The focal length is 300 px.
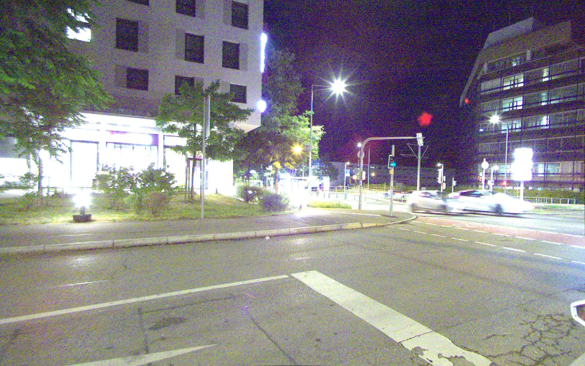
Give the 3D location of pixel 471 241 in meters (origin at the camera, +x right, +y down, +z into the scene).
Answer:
(4.76, 1.45, 8.06)

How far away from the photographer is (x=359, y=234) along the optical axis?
8686 mm

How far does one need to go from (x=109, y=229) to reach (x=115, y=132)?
1373cm

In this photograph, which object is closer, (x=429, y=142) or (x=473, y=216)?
(x=473, y=216)

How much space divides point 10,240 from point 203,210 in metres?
5.75

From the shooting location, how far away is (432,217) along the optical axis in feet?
46.0

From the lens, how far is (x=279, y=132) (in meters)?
30.9

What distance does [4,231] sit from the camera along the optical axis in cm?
633

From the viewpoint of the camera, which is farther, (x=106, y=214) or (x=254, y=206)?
(x=254, y=206)

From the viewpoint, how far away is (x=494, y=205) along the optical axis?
18.9 m

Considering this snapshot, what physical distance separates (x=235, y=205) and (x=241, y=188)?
4.13 m

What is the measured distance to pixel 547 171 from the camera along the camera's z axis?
2189 inches

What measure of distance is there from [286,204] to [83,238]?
25.8 ft

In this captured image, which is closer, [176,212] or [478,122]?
[176,212]

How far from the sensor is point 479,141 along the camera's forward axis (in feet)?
192

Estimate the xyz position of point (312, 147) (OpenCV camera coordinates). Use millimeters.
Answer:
(1926, -4043, 33456)

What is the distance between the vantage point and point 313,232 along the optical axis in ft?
28.9

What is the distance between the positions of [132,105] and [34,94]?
10.0 m

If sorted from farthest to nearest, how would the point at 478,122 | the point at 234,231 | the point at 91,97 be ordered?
1. the point at 478,122
2. the point at 91,97
3. the point at 234,231

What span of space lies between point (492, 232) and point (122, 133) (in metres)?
19.7

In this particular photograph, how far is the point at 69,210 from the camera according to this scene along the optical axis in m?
9.39

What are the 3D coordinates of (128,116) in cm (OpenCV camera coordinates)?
(-920, -365, 1664)

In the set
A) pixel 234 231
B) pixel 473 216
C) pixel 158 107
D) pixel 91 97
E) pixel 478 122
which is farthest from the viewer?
pixel 478 122
